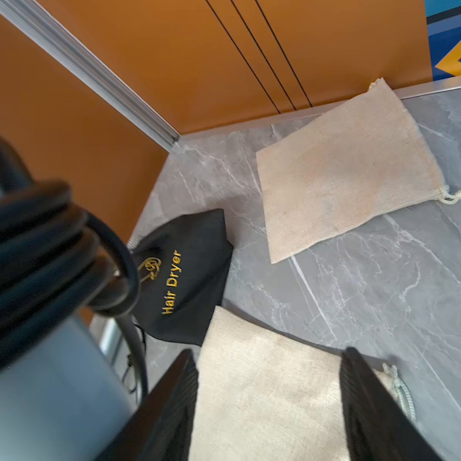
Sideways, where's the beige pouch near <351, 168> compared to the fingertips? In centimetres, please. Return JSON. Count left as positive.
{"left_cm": -11.5}

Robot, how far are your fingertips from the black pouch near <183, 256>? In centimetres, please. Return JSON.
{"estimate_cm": 32.9}

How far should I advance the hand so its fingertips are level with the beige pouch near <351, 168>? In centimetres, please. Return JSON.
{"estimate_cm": 31.9}

